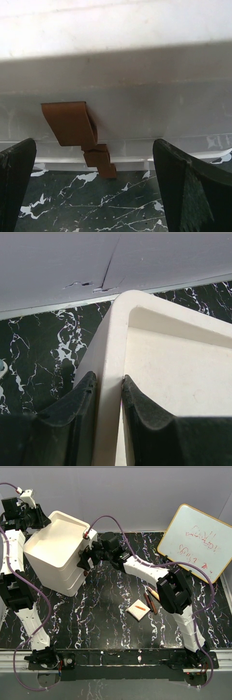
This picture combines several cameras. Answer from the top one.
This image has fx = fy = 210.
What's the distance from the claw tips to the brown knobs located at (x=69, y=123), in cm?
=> 4.9
